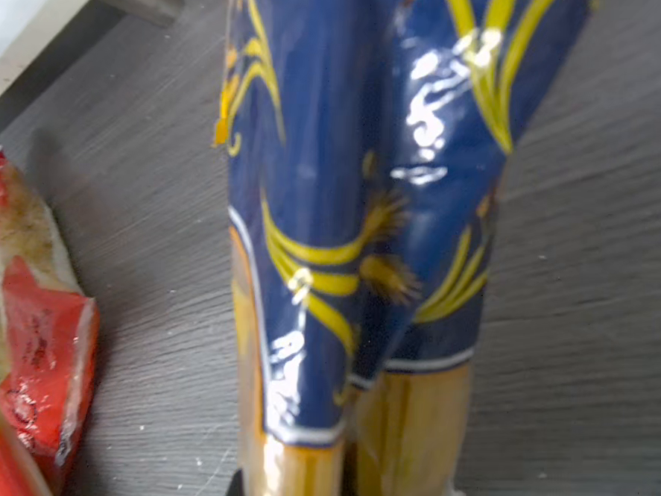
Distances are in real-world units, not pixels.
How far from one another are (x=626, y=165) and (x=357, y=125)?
100 mm

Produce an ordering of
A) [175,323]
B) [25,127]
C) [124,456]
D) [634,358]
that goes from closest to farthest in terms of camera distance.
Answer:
1. [634,358]
2. [175,323]
3. [124,456]
4. [25,127]

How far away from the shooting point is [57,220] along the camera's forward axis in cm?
36.4

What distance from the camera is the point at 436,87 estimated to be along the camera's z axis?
0.204 feet

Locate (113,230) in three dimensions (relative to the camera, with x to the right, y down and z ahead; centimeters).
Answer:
(-13.6, -1.1, 30.4)

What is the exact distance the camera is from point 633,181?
130 mm

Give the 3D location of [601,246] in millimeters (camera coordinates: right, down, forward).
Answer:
(69, -1, 133)

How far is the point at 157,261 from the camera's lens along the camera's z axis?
0.881 feet

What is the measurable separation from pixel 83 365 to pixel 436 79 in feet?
0.871

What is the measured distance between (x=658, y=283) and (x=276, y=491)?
10.4 cm

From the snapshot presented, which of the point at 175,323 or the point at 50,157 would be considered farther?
the point at 50,157

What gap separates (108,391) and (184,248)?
0.101m

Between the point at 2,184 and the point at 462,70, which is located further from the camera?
the point at 2,184

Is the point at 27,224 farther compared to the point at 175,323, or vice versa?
the point at 27,224

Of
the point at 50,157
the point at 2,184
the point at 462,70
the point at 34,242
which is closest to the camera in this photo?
the point at 462,70

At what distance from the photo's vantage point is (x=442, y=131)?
0.210 ft

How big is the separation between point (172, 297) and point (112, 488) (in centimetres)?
10.9

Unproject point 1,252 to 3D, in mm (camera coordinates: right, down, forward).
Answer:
(-208, 2, 305)

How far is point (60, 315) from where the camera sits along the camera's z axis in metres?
0.259

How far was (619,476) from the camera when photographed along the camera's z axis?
12.8 cm

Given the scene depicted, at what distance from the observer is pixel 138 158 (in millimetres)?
292

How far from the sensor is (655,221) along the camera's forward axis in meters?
0.126

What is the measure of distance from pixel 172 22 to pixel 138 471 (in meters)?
0.229
